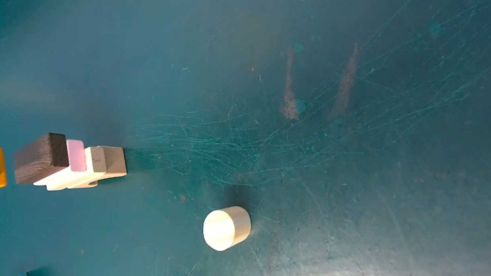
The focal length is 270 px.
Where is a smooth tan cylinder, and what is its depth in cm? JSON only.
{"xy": [227, 223], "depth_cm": 21.5}
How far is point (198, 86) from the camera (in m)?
0.265
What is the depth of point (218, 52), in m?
0.257
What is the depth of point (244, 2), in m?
0.247
